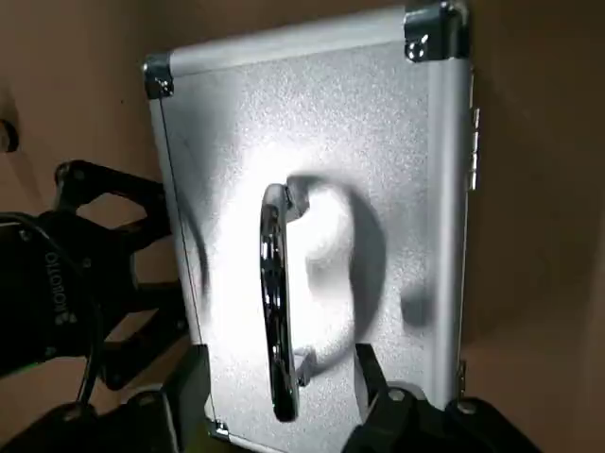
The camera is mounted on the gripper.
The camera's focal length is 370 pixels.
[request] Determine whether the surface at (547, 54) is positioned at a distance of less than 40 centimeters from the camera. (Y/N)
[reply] Y
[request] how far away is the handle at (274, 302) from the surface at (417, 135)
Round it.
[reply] 9 centimeters
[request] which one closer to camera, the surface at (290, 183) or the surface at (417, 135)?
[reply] The surface at (417, 135)
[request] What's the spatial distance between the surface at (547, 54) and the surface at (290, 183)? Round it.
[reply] 21 centimeters
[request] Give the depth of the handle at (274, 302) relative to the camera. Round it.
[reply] 14 centimeters
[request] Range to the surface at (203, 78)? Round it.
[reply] 18 centimeters
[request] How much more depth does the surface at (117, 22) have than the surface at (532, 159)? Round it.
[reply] 12 centimeters
